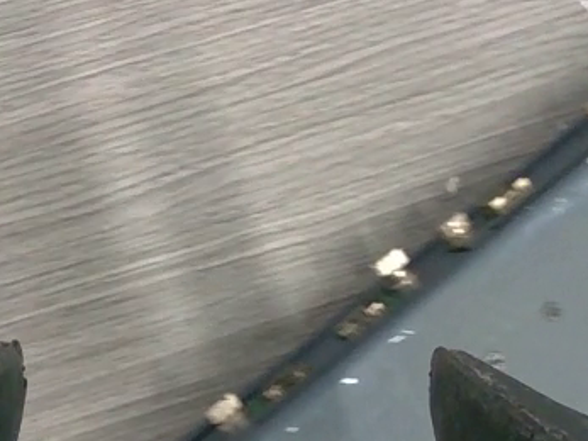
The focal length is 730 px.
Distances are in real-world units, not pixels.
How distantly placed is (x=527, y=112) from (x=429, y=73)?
0.130 feet

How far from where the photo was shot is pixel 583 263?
225mm

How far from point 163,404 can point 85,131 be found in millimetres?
92

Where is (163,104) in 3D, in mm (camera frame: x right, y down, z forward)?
(-43, -38, 242)

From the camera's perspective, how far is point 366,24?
26.2 centimetres

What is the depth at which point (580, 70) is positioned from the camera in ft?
0.920

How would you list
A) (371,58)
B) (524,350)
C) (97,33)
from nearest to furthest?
1. (524,350)
2. (97,33)
3. (371,58)

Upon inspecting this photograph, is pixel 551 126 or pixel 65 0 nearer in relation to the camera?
pixel 65 0

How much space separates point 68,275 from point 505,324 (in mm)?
135

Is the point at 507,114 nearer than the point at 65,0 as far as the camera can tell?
No

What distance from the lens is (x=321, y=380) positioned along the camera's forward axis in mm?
204

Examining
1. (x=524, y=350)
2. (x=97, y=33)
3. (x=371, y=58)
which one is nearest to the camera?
(x=524, y=350)

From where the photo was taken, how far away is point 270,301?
0.245m

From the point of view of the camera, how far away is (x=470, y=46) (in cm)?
27.1

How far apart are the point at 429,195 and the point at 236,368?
0.297 ft

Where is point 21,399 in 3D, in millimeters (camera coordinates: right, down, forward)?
(-55, 36, 142)

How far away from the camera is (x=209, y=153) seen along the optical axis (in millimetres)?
244

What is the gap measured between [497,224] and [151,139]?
112 mm

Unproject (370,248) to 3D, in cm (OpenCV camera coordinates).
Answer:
(2.6, 1.0, 25.5)

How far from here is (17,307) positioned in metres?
0.225

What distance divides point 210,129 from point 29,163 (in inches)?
2.36

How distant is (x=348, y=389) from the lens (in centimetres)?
20.4

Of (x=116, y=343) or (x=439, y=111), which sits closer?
(x=116, y=343)
